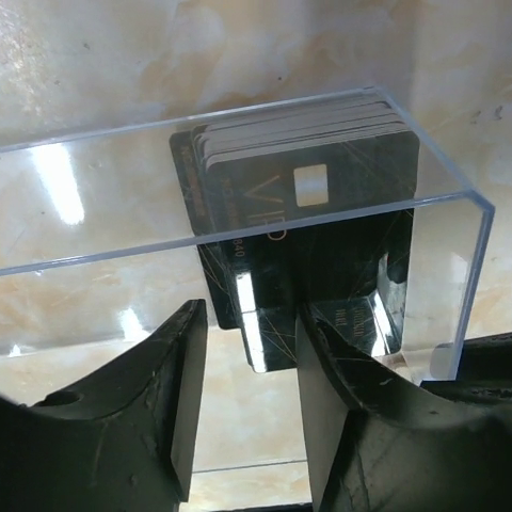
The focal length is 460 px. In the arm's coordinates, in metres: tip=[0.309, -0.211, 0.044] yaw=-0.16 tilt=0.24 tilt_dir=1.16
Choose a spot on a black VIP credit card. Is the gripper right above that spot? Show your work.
Black VIP credit card: at (282, 269)
Where the gripper would land: (247, 315)
Error right in the image: about 0.011 m
Error up in the image: about 0.022 m
Image right, in the arm's axes = (cos(yaw), sin(yaw)) = (cos(-0.16), sin(-0.16)) = (0.987, -0.159)
Image up, in the arm's axes = (-sin(yaw), cos(yaw)) = (0.159, 0.987)
Move = error right * image right + error up * image up = 0.011 * (0.987, -0.159) + 0.022 * (0.159, 0.987) = (0.014, 0.020) m
New position = tip + move = (0.309, -0.211) + (0.014, 0.020) = (0.323, -0.191) m
Length of the move = sqrt(0.014^2 + 0.020^2) = 0.024 m
Lined up (within 0.02 m)? 0.024 >= 0.02, so no
